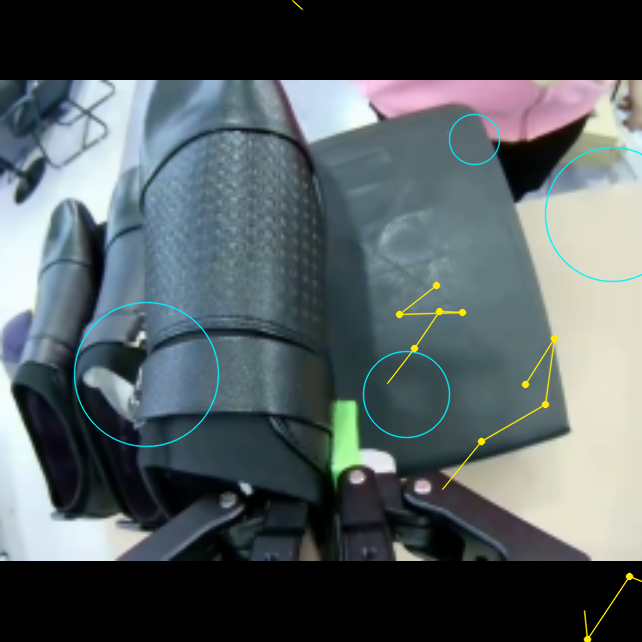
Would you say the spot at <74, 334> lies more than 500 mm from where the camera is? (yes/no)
no
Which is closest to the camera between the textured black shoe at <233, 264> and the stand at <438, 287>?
the textured black shoe
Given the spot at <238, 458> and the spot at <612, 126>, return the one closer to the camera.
the spot at <238, 458>
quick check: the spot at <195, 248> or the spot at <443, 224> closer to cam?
the spot at <195, 248>
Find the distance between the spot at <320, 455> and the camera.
109 mm
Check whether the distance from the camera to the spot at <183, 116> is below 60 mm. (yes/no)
no
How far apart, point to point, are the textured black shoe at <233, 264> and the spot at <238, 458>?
53 mm
